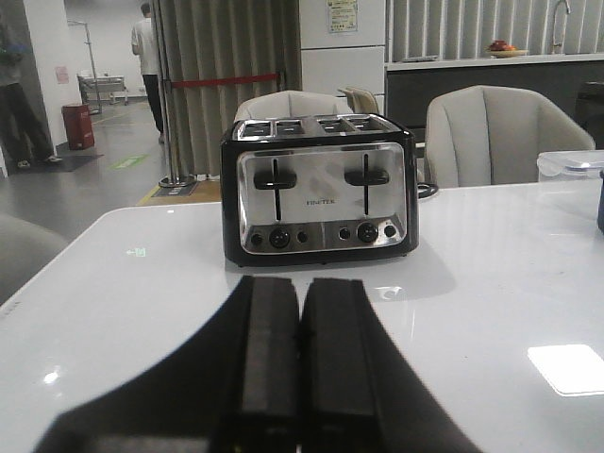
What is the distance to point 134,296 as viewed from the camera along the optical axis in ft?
1.901

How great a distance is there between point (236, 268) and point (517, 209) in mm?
503

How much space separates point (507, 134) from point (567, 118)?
0.163 meters

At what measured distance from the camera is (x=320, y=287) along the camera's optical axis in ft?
0.357

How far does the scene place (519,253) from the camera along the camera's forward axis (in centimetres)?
64.1

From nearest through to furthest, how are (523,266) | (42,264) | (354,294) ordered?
(354,294), (523,266), (42,264)

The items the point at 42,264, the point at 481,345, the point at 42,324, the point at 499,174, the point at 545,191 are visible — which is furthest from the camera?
the point at 499,174

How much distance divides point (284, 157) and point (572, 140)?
3.593 feet

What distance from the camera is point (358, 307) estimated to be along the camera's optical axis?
100 mm

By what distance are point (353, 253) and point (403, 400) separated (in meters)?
0.545

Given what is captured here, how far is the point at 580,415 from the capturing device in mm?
354

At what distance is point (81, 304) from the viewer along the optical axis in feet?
1.863

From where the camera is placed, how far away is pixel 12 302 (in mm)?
583

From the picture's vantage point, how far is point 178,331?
0.496 metres

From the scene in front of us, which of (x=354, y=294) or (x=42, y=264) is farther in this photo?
(x=42, y=264)

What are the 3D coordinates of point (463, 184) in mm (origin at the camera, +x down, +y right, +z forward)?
(-63, 485, 1398)

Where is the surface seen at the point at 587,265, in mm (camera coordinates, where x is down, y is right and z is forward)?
(77, 363, 595)

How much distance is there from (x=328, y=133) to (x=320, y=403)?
0.550 metres

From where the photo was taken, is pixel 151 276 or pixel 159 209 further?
pixel 159 209

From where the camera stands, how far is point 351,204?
1.979ft

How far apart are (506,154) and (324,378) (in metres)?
1.493

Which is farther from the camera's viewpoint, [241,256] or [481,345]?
[241,256]

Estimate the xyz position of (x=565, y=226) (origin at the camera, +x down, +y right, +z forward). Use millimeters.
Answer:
(33, 410, 728)
